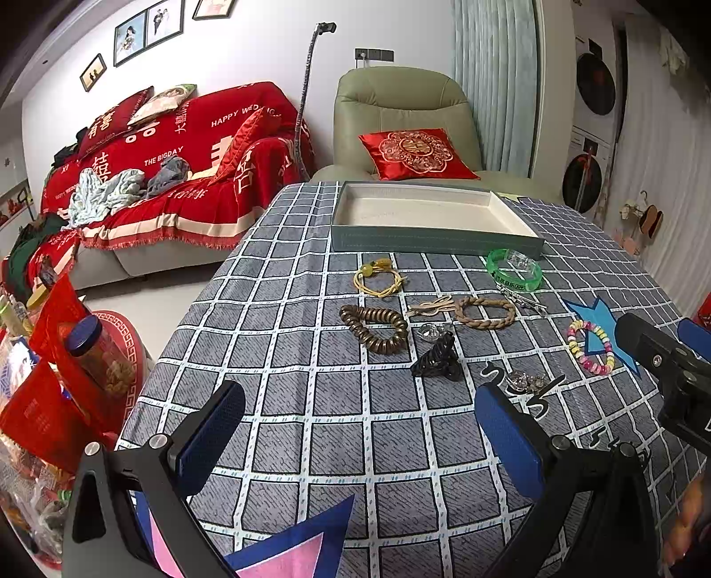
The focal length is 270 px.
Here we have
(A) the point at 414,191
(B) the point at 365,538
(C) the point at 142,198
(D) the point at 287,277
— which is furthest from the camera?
(C) the point at 142,198

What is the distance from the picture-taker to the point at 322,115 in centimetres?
143.1

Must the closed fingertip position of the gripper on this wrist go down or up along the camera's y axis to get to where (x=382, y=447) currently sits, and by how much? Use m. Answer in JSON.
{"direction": "down", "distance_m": 0.055}

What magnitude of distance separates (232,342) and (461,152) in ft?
4.656

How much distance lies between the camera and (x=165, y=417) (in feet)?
0.517

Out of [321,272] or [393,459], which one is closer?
[393,459]

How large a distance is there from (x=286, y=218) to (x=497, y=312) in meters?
0.339

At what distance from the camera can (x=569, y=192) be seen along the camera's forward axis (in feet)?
4.461

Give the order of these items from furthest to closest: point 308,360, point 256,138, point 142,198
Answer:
point 142,198, point 256,138, point 308,360

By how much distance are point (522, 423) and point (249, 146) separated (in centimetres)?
118.6

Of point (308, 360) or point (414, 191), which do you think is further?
point (414, 191)

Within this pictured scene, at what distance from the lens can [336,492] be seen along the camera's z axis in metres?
0.131

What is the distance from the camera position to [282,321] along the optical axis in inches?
9.66

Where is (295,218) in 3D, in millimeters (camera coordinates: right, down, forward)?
(-101, -137, 416)

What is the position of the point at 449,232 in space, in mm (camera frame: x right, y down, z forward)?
(109, -86, 307)

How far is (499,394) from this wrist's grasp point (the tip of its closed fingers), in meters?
0.067

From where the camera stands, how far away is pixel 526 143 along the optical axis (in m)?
1.003

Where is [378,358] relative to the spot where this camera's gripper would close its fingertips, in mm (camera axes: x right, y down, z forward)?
(16, 7, 80)

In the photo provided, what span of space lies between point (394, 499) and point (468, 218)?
0.414m

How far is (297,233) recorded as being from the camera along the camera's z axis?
1.256 ft

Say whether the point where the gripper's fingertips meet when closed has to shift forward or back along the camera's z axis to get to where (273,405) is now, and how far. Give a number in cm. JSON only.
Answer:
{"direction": "forward", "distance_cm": 4.9}

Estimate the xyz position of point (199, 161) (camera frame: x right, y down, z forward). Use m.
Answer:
(-0.929, -0.834, 1.246)

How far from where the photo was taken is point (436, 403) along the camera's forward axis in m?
0.177

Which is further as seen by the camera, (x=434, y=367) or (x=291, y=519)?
(x=434, y=367)

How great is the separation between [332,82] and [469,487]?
192.8cm

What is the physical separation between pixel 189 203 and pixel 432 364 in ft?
3.720

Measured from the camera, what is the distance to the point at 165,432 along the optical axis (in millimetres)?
148
